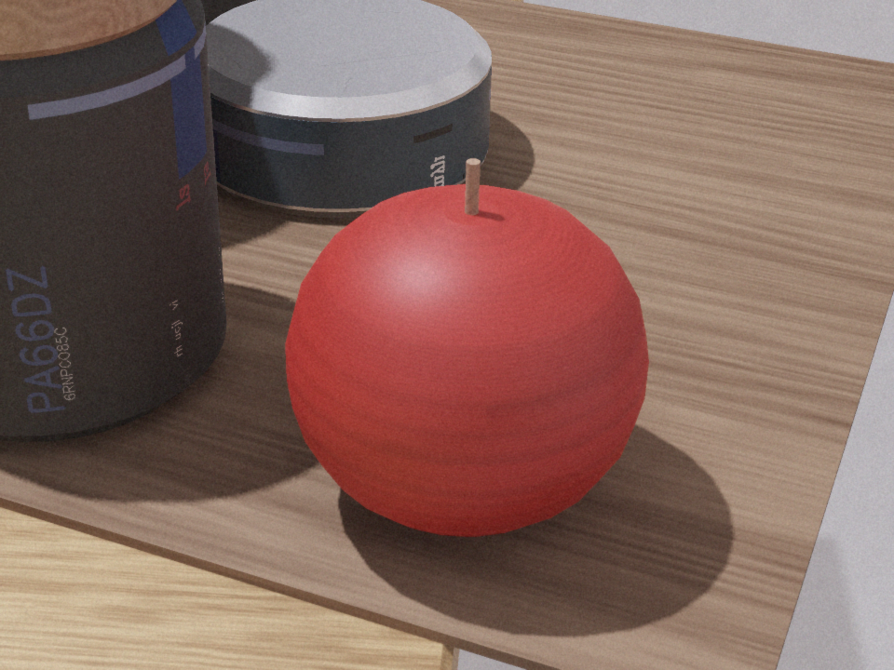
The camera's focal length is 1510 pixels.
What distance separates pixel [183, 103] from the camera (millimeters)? 296
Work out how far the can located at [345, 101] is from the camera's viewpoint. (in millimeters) 384
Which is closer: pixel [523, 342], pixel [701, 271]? pixel [523, 342]
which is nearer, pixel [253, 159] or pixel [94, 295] pixel [94, 295]
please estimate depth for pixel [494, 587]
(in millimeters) 284
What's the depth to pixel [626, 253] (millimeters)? 390
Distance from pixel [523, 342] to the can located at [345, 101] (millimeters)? 145
